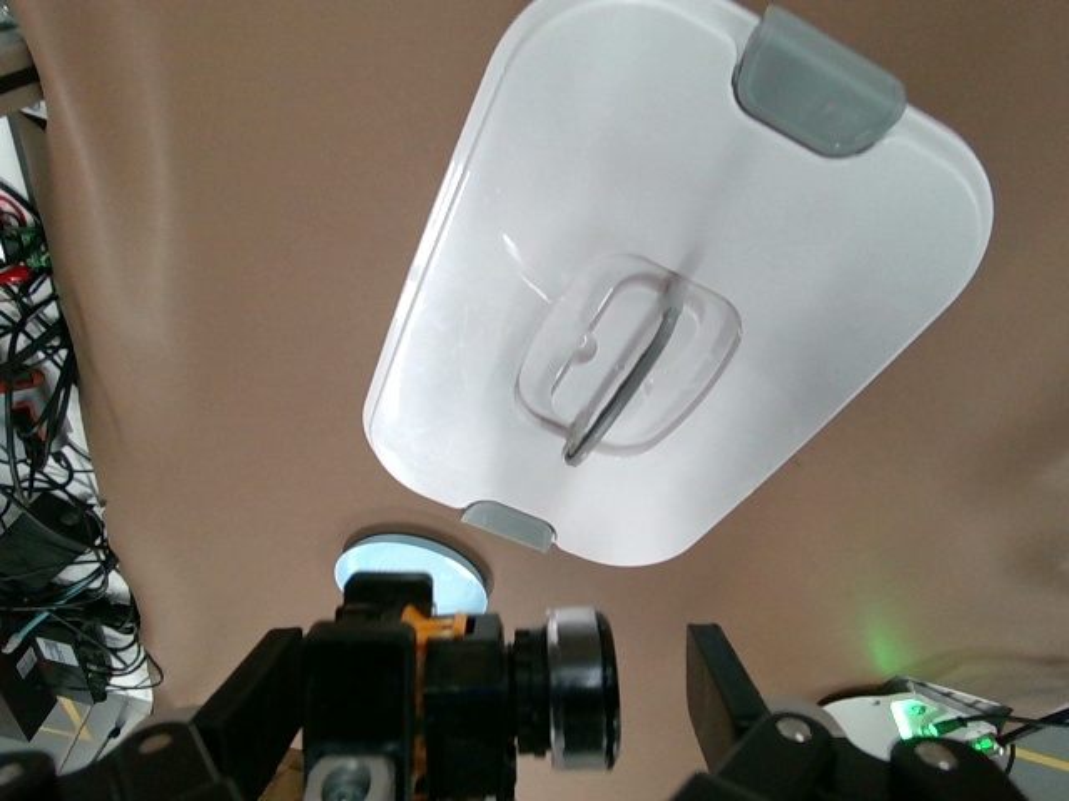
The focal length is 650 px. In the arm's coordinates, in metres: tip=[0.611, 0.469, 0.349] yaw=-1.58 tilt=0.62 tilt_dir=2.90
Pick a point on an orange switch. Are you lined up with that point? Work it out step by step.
Orange switch: pixel (436, 624)
Where the gripper would land if it went straight down: (495, 638)
Gap right in the picture ≈ -0.016 m
Gap up in the picture ≈ 0.002 m
Picture right, in the arm's axes = (cos(yaw), sin(yaw)) = (cos(-1.58), sin(-1.58)) = (-0.009, -1.000)
Picture up, in the arm's axes = (-sin(yaw), cos(yaw)) = (1.000, -0.009)
Move = gap right * picture right + gap up * picture up = -0.016 * (-0.009, -1.000) + 0.002 * (1.000, -0.009) = (0.002, 0.016) m
Target = tip + move = (0.611, 0.469) + (0.002, 0.016) = (0.613, 0.485) m
Distance to move = sqrt(0.002^2 + 0.016^2) = 0.016 m
Lined up (within 0.02 m)? 0.016 < 0.02, so yes
